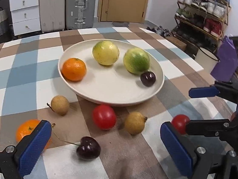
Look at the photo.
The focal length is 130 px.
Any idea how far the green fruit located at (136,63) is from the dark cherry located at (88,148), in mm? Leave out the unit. 190
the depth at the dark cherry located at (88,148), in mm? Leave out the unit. 140
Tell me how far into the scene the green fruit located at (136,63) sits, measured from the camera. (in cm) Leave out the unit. 26.3
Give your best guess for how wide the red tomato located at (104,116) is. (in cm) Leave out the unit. 3.3
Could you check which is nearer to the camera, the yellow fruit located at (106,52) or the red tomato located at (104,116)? red tomato
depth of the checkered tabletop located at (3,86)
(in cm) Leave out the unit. 22.2
